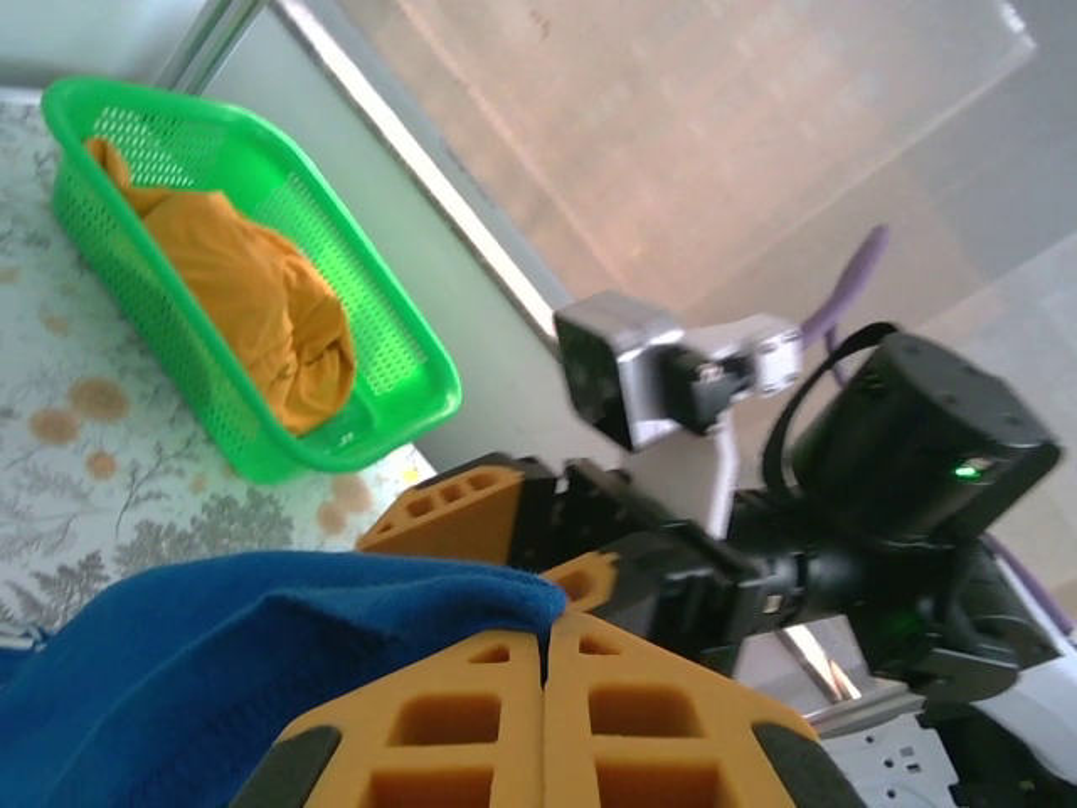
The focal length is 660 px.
<question>How long is the green basket physically in millimeters?</question>
<answer>373 mm</answer>
<question>Pick the farther one: the green basket or the cloth at [281, 623].</question>
<answer>the green basket</answer>
<question>The mustard-yellow garment — depth in millimeters?</question>
<answer>572 mm</answer>
